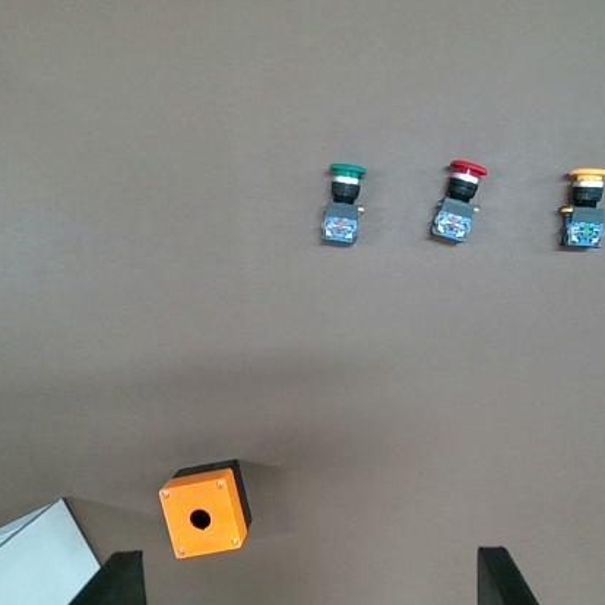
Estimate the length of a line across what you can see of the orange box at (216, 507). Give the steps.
Physical size ≈ 8.5 cm
Opposite edges: (165, 517), (247, 502)
Size in the image = sqrt((247 - 165)^2 + (517 - 502)^2) = 83 px
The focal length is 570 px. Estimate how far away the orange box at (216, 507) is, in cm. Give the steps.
Distance from the camera = focal length * physical size / size in the image = 570 * 8.5 / 83 = 58.4 cm
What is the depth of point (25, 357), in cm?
62.7
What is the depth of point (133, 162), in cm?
59.3
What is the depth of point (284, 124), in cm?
58.4
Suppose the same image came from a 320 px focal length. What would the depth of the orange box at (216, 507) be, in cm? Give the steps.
Distance from the camera = focal length * physical size / size in the image = 320 * 8.5 / 83 = 32.8 cm
